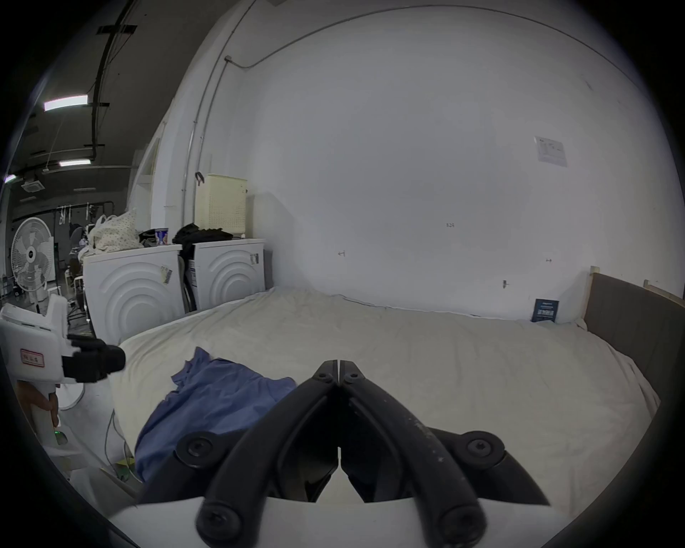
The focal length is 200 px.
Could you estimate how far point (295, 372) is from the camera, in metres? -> Point (295, 372) sits 0.496m from the camera.
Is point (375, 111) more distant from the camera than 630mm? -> Yes.
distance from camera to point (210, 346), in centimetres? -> The distance between the lens and point (210, 346) is 56.5cm.
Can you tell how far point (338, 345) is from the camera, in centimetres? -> The distance between the lens and point (338, 345) is 65.0cm.
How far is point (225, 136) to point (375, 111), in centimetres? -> distance from point (225, 136) to point (375, 111) is roughly 170.5cm
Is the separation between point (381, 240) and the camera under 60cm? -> No.
